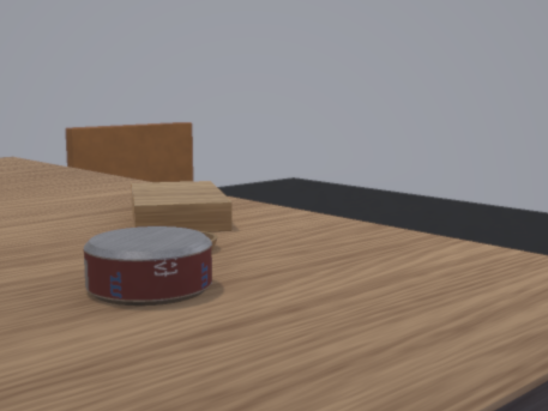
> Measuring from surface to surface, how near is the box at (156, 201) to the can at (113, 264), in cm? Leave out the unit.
13.1
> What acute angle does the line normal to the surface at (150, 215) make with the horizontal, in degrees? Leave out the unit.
0
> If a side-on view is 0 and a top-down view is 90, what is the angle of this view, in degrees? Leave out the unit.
10
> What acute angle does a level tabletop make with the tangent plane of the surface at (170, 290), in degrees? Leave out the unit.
90
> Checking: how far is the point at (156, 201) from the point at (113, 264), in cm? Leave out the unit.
22.7
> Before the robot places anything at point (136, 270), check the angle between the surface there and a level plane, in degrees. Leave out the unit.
90
